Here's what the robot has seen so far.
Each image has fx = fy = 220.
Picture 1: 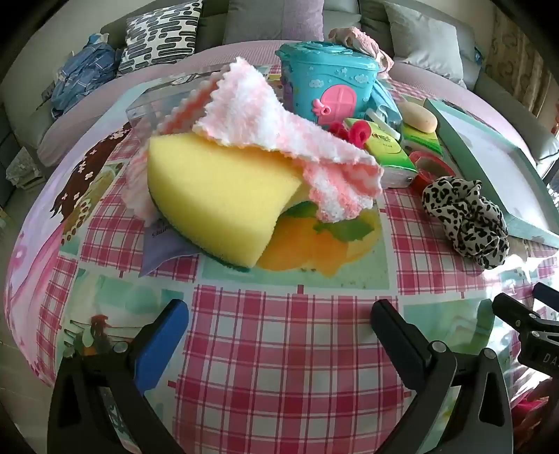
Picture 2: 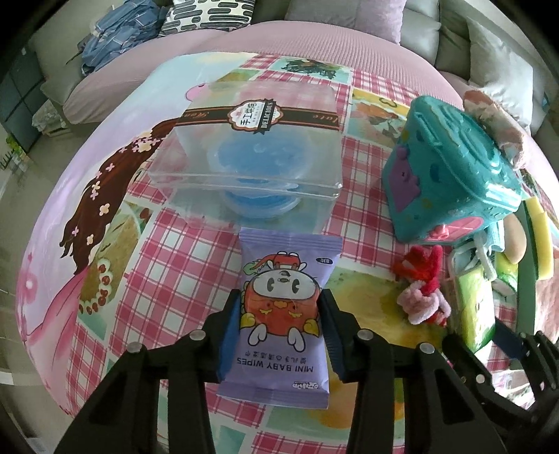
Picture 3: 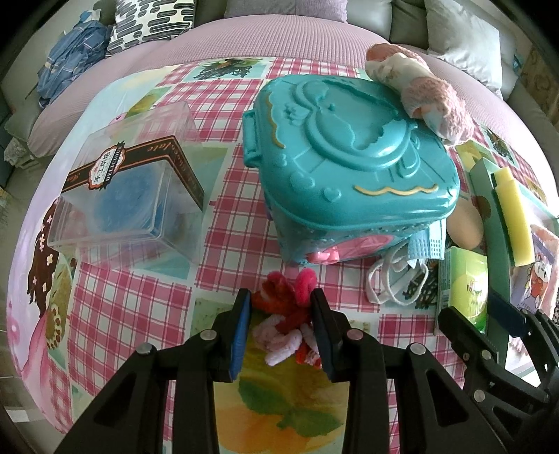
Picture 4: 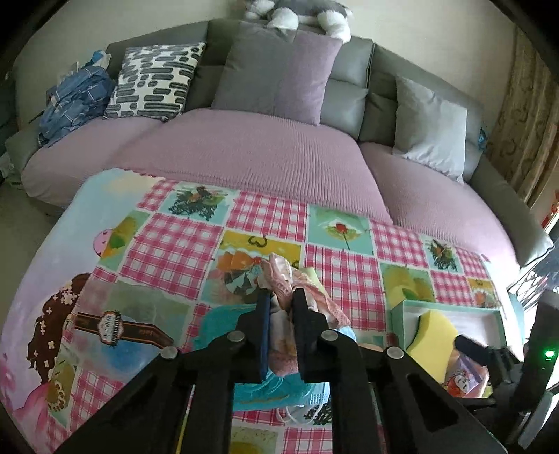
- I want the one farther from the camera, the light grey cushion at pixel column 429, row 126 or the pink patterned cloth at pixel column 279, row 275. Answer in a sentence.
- Measured from the camera, the farther of the light grey cushion at pixel column 429, row 126 and the pink patterned cloth at pixel column 279, row 275 is the light grey cushion.
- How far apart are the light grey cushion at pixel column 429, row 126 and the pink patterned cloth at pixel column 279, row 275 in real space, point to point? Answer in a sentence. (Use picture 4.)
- Measured point to point, the light grey cushion at pixel column 429, row 126 and the pink patterned cloth at pixel column 279, row 275 are 916 mm apart.
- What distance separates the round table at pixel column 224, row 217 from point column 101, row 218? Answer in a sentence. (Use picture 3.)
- Taking depth into account, the round table at pixel column 224, row 217 and point column 101, row 218 are 85 mm apart.
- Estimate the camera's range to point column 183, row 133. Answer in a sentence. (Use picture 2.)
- The camera is separated from point column 183, row 133 by 101 mm.
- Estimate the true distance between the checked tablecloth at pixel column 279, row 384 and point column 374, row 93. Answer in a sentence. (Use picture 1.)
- Point column 374, row 93 lies at a distance from the checked tablecloth at pixel column 279, row 384 of about 247 mm.
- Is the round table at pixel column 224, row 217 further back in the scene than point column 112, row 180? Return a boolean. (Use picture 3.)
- True
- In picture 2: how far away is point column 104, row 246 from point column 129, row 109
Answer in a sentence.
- The actual distance between point column 129, row 109 and point column 104, row 246 is close to 223 mm.
